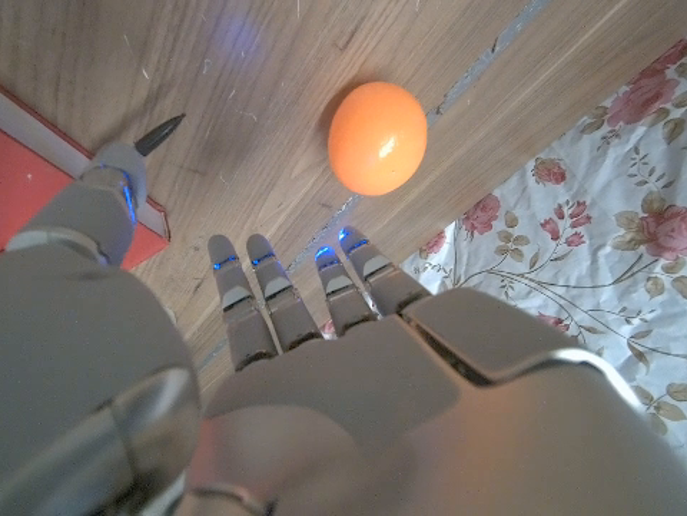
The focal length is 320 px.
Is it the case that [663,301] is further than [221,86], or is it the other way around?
[663,301]

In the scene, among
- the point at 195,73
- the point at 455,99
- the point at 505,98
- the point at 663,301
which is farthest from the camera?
the point at 663,301

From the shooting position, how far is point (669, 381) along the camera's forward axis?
0.410 metres

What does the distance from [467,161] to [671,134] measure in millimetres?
214

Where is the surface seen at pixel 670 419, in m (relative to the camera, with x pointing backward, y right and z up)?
(-0.409, 0.358, -0.165)

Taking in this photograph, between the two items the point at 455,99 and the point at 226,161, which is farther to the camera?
the point at 455,99

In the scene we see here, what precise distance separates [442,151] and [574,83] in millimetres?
159

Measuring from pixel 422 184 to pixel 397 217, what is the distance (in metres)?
0.058

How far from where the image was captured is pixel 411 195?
17.28 inches

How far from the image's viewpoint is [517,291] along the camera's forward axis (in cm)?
50.6

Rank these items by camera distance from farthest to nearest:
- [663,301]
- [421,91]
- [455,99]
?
[663,301] → [455,99] → [421,91]

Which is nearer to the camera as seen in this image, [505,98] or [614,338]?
[505,98]

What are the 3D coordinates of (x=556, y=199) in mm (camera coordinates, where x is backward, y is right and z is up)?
(-490, 287, 73)

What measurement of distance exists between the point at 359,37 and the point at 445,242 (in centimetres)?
41.3

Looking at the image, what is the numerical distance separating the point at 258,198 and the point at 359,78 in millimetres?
130

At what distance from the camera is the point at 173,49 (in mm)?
173

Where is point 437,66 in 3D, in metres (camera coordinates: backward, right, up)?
(-0.282, 0.075, 0.145)

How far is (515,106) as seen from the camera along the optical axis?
38.6 centimetres

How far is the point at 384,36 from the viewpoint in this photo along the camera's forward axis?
235 millimetres

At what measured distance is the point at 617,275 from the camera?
43.8 centimetres

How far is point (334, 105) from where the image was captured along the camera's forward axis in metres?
0.260

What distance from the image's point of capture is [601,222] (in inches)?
17.84

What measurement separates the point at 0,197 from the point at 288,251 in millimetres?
281
